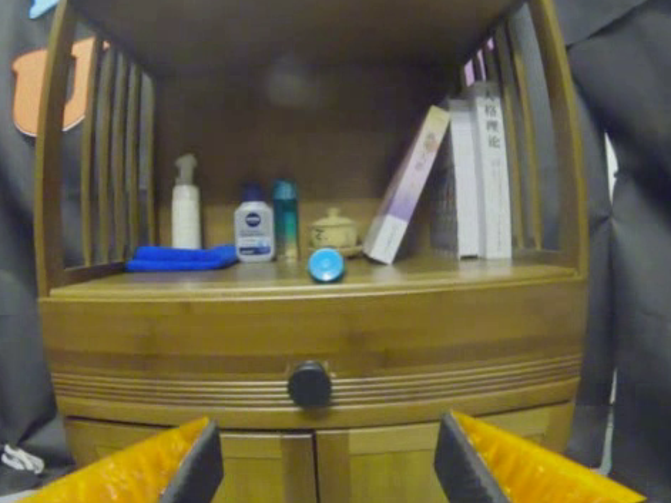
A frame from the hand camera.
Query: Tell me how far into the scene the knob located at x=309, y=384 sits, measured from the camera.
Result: About 36.7 centimetres
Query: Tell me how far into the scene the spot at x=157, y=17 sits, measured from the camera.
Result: About 49.7 centimetres
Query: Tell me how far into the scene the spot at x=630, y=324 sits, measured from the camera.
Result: About 88.3 centimetres
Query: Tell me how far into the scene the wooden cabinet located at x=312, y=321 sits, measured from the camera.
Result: About 40.3 centimetres
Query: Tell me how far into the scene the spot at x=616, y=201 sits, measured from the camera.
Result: About 97.6 centimetres
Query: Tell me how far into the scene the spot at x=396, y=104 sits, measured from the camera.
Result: About 76.8 centimetres
